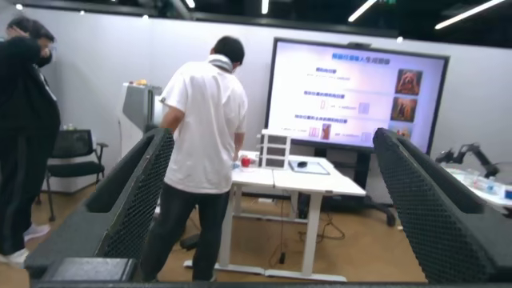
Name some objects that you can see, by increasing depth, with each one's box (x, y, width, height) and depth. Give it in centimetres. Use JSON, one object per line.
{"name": "gray machine cabinet", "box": [122, 85, 40, 46], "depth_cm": 208.2}
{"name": "red object", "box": [241, 158, 9, 9], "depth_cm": 210.0}
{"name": "gray mouse pad", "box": [289, 160, 41, 15], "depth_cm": 224.4}
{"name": "black office chair", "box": [46, 130, 62, 92], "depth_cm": 284.7}
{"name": "large display screen", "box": [266, 39, 182, 114], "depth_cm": 294.9}

